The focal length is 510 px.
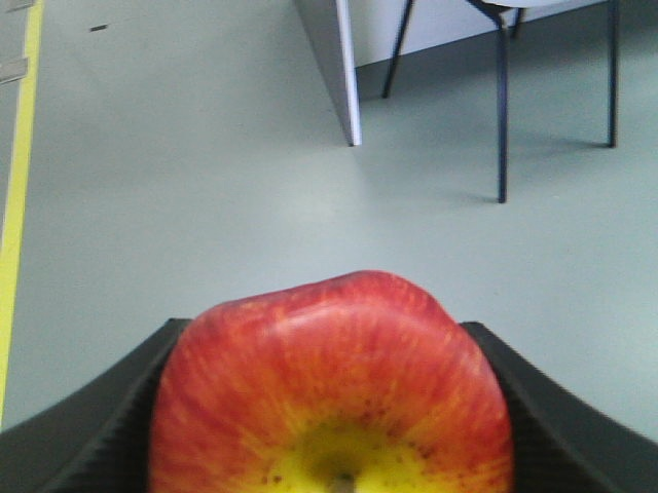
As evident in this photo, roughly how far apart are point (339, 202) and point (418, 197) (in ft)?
0.70

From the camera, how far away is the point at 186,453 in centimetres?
8.8

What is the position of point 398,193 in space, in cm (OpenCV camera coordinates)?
(19.0, -9.6, 137.7)

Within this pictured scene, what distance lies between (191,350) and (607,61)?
5.800ft

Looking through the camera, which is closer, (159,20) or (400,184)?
(400,184)

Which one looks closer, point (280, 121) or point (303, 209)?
point (303, 209)

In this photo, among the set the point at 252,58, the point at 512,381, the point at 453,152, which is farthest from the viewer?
the point at 252,58

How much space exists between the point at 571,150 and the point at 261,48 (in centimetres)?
104.7

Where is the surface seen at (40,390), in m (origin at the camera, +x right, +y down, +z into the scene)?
(-0.685, 0.387, 1.220)

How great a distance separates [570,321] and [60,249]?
52.00 inches

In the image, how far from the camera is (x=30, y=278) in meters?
1.38

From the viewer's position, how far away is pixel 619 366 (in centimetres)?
107.5

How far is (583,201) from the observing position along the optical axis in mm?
1296

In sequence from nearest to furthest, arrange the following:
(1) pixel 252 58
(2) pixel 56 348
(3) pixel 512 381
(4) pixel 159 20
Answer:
(3) pixel 512 381 < (2) pixel 56 348 < (1) pixel 252 58 < (4) pixel 159 20

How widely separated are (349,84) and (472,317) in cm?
64.8

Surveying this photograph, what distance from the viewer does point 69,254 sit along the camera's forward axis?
1.41m

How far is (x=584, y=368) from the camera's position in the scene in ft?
3.54

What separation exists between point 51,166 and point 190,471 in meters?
1.73

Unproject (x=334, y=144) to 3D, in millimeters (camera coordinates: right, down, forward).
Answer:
(19, -250, 1496)

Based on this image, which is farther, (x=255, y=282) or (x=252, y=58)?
(x=252, y=58)

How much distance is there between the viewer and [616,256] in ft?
3.96

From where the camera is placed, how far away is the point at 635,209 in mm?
1267

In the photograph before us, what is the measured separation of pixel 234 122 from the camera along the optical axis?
159.3 centimetres
